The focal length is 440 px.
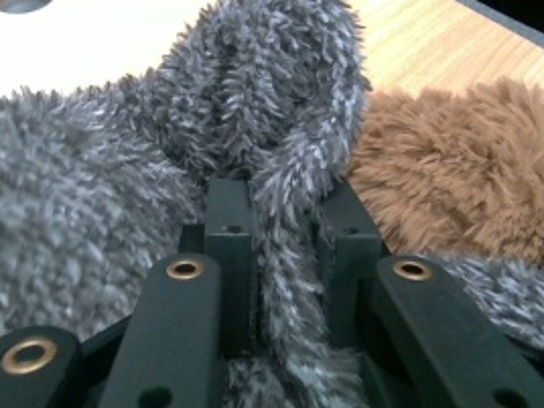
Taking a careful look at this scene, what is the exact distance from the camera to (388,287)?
2.87 inches

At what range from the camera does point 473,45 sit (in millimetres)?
340

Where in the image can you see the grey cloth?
(21, 193)

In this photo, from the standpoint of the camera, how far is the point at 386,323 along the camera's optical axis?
72 mm

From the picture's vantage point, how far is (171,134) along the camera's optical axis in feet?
0.421

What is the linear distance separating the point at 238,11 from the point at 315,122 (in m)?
0.037

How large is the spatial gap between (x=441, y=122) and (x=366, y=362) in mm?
108

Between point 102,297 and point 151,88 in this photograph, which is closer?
point 102,297

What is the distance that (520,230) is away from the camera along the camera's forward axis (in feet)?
0.493

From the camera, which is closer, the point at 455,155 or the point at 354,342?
the point at 354,342

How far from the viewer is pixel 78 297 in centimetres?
9.7

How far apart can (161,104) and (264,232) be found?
0.060 m

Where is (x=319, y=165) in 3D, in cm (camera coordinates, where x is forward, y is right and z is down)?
(9.6, 1.0, -0.8)

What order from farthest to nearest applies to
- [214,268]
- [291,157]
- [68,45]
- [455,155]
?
1. [68,45]
2. [455,155]
3. [291,157]
4. [214,268]

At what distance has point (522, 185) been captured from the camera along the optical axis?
0.152 metres

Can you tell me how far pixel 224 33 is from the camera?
0.113 m

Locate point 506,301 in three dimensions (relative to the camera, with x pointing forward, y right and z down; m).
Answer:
(0.096, 0.050, 0.021)

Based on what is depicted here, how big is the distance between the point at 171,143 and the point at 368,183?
0.067m
